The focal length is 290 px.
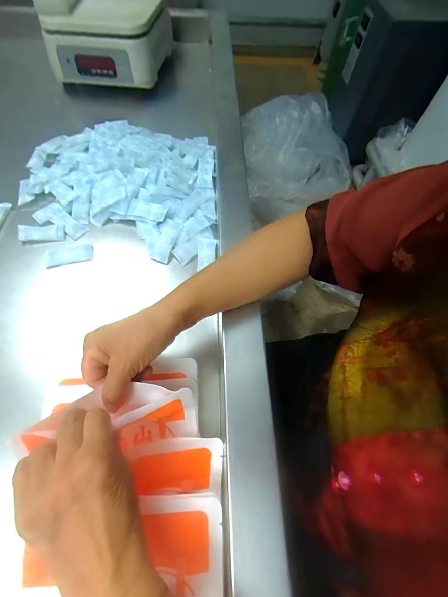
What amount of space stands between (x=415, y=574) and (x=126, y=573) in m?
0.174

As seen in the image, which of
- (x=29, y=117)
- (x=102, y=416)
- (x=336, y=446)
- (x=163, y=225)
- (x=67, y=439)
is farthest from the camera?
(x=29, y=117)

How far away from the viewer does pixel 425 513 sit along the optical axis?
0.187m

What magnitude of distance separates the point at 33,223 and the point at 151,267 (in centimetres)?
20.7

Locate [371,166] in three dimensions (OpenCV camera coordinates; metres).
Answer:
(0.665, -0.607, 1.313)

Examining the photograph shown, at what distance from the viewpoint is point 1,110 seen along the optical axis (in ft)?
1.941

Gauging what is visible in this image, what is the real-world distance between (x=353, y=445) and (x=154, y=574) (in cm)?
16.6

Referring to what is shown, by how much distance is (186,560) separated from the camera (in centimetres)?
25.2

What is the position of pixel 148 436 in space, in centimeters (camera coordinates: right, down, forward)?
(-7.8, 13.9, 30.1)

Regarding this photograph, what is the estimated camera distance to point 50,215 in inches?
17.55

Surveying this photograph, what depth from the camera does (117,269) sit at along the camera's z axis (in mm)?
427

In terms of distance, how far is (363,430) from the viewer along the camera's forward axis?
9.47 inches

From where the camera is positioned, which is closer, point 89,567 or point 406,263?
point 89,567

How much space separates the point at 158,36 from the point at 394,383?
81.2cm

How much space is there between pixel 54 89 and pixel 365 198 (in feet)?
2.416

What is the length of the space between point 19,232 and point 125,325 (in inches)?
11.92

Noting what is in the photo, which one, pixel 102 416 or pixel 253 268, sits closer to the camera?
pixel 102 416

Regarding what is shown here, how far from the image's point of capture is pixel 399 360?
0.783 feet

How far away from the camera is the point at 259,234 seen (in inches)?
12.37

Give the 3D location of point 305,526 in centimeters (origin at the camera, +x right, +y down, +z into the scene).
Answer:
(9.7, 27.7, 37.4)

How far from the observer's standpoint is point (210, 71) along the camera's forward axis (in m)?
0.698

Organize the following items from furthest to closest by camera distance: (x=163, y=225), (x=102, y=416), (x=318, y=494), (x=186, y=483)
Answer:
(x=163, y=225)
(x=318, y=494)
(x=186, y=483)
(x=102, y=416)

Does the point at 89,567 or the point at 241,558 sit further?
the point at 241,558
